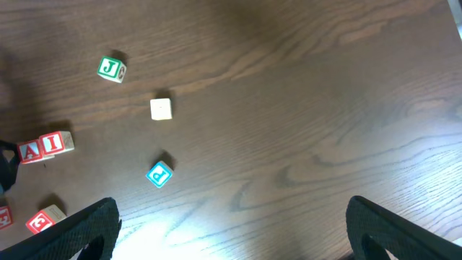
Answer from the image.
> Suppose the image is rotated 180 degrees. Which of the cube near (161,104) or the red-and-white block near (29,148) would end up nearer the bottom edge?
the cube
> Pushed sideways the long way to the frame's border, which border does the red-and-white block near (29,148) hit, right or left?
right
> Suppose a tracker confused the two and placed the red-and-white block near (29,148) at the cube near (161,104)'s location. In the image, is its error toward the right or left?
right
